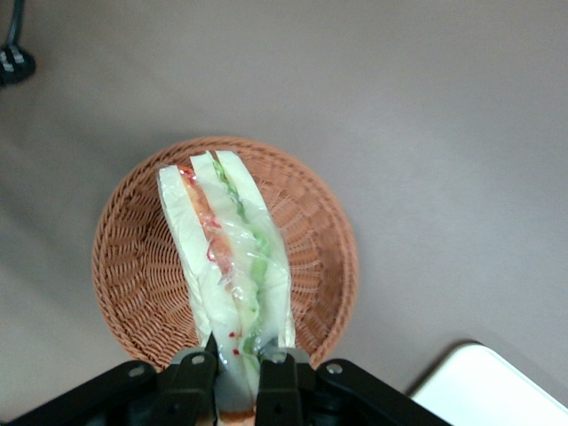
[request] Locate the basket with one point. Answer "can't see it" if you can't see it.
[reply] (134, 267)
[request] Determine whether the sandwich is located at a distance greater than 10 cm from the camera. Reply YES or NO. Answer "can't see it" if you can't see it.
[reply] YES
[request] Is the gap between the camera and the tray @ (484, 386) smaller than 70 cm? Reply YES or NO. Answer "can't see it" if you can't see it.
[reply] YES
